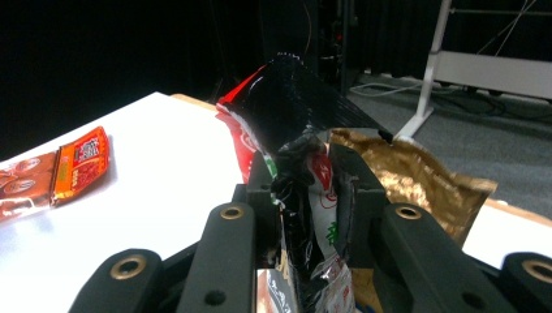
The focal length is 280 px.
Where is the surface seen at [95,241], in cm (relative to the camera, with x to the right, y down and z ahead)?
(-23.0, 10.9, 36.1)

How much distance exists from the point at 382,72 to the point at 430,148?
2.951 ft

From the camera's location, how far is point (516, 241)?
0.30 m

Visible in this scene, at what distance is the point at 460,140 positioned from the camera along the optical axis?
145.9cm

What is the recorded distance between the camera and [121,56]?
1.23m

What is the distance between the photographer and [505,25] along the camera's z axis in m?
1.36

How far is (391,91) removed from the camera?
76.18 inches

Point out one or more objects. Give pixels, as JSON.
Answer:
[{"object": "crumpled packet", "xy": [296, 111]}]

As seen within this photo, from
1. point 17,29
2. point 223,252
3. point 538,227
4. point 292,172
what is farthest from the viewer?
point 17,29

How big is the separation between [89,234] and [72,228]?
33mm

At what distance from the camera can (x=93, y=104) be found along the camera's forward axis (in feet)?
3.90

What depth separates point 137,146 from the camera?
1.743ft

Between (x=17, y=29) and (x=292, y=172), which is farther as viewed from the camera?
(x=17, y=29)

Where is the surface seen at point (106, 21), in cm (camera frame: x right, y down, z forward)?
(-68.5, -55.0, 113.8)

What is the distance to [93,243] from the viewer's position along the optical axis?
35.9cm

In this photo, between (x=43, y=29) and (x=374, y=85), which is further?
(x=374, y=85)

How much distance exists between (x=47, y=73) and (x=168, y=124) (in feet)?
2.63

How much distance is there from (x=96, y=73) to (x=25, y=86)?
246mm
